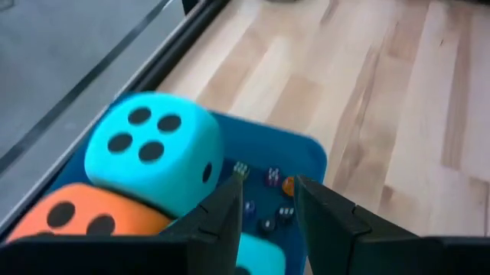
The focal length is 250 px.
Prompt: Left/right offset of the big teal die @ [154, 155] with respect to the end effector?
Response: 0.072 metres to the left

Prompt: What distance is the big teal die @ [154, 155] from the camera at?
Response: 0.163 metres

